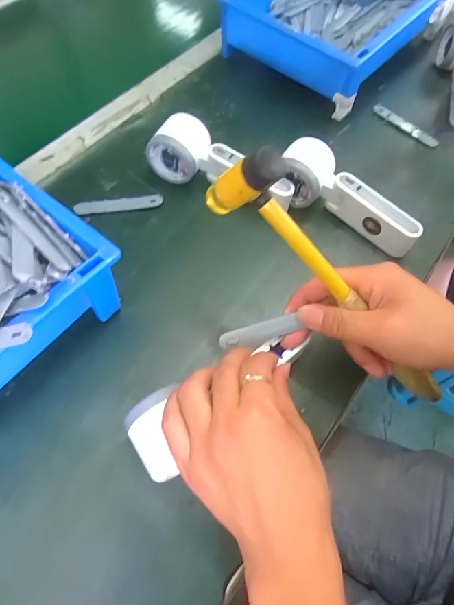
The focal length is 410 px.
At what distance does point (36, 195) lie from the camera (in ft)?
1.136

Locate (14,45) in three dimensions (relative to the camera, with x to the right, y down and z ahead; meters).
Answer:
(-0.741, -0.897, 1.424)

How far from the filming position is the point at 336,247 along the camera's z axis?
1.467 ft

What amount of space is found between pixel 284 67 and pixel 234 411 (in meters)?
0.462

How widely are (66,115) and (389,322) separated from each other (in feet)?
5.968

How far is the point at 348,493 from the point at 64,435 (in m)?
0.282

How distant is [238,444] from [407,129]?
0.476 m

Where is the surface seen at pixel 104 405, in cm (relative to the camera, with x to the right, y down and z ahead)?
(-10.6, 8.9, 35.3)

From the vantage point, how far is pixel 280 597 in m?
0.228

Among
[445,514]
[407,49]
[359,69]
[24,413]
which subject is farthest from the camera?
[407,49]

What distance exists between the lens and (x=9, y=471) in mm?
329

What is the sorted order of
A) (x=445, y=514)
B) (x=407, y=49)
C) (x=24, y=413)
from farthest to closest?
(x=407, y=49) > (x=445, y=514) > (x=24, y=413)

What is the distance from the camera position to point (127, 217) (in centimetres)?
45.2

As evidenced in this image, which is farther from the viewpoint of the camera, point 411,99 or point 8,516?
point 411,99

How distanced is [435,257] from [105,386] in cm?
36.6

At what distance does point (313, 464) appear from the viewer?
25.8cm

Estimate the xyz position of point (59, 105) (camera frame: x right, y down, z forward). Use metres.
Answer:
(-0.678, -0.795, 1.649)

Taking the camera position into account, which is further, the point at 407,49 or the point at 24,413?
the point at 407,49

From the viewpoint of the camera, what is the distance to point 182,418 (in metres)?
0.271

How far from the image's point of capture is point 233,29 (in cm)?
53.8

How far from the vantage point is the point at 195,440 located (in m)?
0.261

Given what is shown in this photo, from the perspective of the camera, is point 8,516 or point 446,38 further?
point 446,38

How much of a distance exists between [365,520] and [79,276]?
1.177 ft
